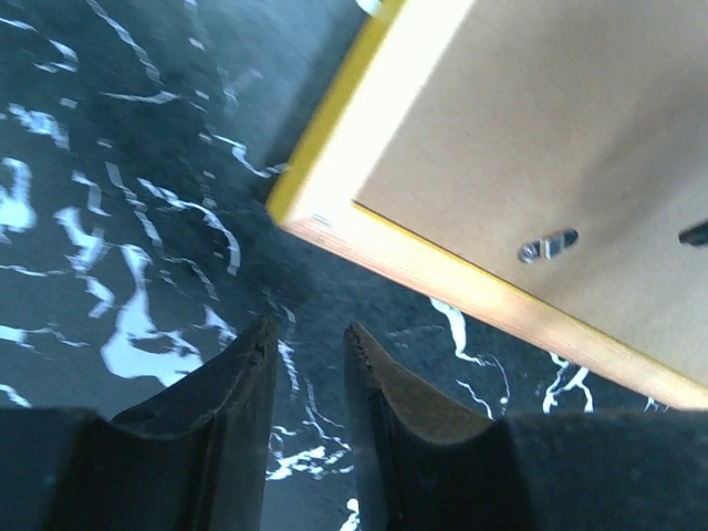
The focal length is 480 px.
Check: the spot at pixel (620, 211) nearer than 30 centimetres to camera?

yes

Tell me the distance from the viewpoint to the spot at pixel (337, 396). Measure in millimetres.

about 193 millimetres

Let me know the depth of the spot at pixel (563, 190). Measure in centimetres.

about 17.1 centimetres

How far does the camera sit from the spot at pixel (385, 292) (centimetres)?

about 17.8 centimetres

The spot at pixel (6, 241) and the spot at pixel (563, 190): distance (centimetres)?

about 17.7 centimetres

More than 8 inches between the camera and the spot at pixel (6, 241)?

no

